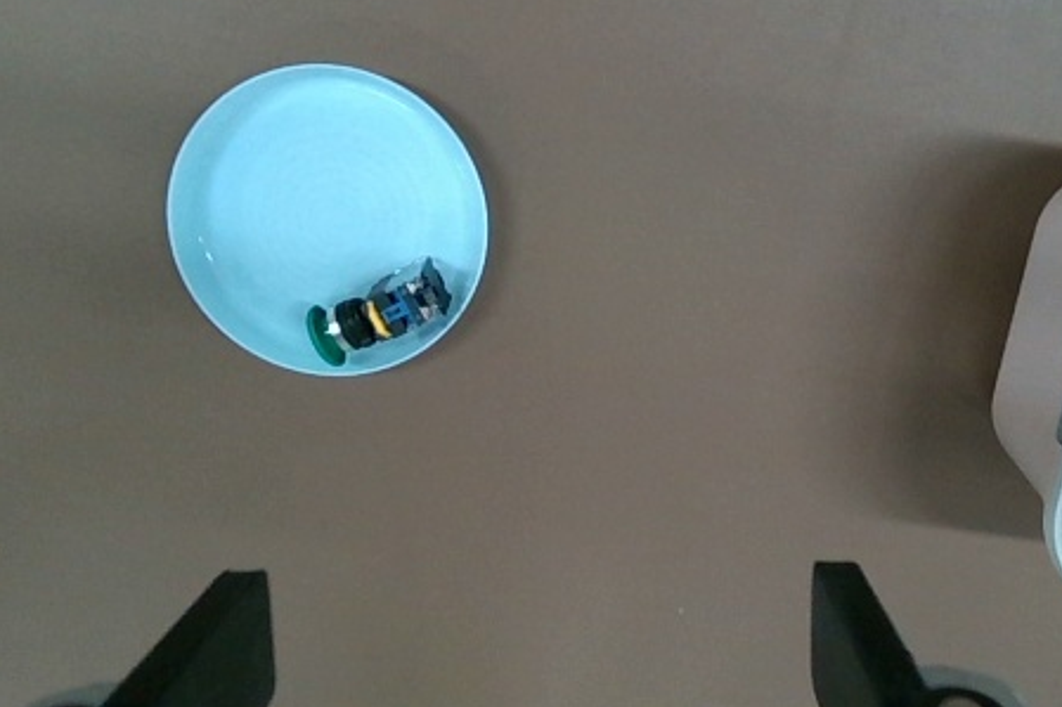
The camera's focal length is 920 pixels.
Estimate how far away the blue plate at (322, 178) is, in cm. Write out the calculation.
Actual span ~ 18.4 cm
Edge pixels: (169, 219), (486, 219)
Span in the image = 486 - 169 = 317 px
Distance = focal length * actual span / span in the image = 920 * 18.4 / 317 = 53.4 cm
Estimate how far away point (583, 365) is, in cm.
57.3
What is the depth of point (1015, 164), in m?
0.55
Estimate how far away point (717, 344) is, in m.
0.57
